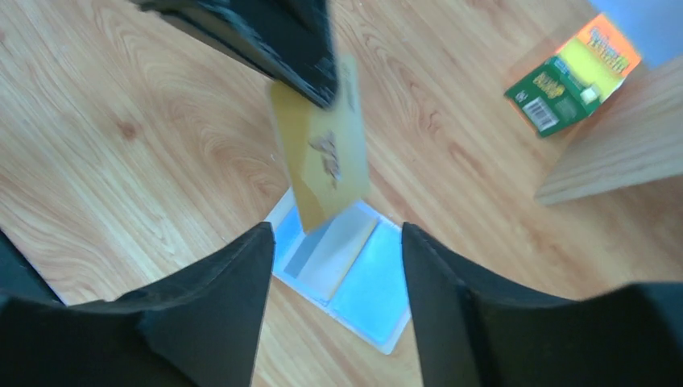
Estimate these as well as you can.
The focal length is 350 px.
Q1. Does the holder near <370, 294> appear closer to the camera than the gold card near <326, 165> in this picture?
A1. no

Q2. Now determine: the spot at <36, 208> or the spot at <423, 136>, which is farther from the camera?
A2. My answer is the spot at <423, 136>.

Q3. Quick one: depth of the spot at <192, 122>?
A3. Somewhere near 0.316m.

